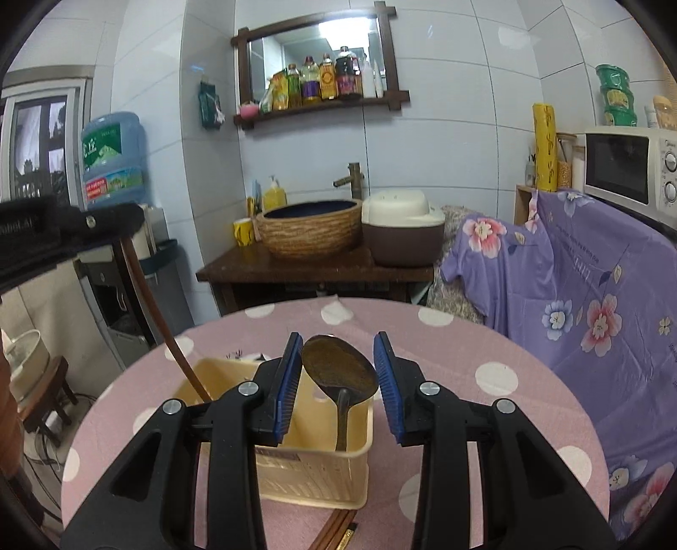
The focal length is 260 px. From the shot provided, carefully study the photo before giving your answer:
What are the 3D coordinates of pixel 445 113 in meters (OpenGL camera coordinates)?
(0.450, 0.671, -0.876)

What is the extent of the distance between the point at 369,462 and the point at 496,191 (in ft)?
3.77

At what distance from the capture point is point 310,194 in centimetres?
112.0

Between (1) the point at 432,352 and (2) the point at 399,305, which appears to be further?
(2) the point at 399,305

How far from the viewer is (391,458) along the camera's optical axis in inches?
9.02

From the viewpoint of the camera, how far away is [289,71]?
2.713 ft

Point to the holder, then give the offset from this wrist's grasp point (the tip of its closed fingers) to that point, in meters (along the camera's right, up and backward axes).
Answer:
(313, 470), offset (-0.017, -0.088, 0.000)

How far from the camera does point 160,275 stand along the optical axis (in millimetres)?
821

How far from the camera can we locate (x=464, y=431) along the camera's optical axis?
5.3 cm

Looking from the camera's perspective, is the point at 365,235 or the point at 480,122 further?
the point at 480,122

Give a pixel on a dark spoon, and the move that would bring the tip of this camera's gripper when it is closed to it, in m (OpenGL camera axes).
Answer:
[339, 368], offset (-0.001, -0.007, 0.017)

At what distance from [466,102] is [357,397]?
1.19 metres

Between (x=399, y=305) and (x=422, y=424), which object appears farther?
(x=399, y=305)

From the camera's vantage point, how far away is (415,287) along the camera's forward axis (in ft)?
2.50

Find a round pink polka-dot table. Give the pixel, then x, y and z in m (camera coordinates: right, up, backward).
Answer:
(487, 339), at (0.257, -0.114, -0.387)

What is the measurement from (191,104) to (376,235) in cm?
83.5

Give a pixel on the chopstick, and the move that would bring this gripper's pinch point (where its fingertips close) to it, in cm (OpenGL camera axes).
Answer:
(157, 313), offset (-10.9, 1.2, 0.3)

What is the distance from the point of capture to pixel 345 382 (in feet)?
0.37

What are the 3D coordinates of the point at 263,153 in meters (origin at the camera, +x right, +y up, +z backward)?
(-0.343, 0.548, -1.071)

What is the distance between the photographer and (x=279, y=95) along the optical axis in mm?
873
